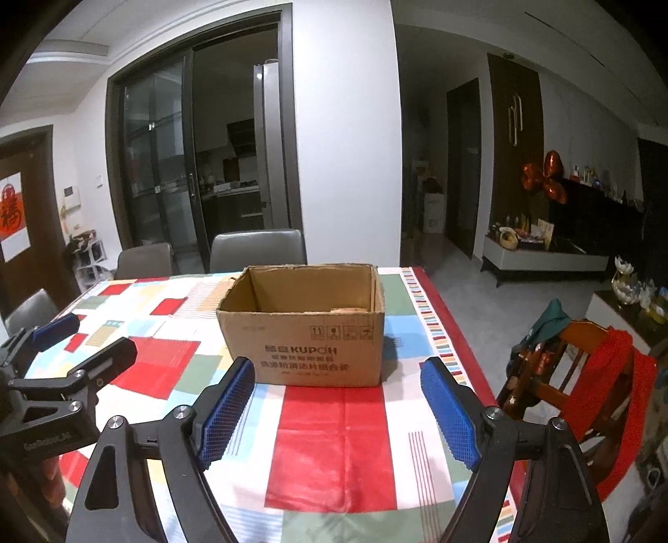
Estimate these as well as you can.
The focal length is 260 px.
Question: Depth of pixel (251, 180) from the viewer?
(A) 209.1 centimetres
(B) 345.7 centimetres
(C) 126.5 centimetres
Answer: (B)

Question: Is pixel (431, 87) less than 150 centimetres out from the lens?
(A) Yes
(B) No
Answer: (B)

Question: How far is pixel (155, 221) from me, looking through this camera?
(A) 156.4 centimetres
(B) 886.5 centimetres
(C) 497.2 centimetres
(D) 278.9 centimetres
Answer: (A)

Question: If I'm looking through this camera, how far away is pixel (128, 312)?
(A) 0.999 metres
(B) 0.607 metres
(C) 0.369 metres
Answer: (B)

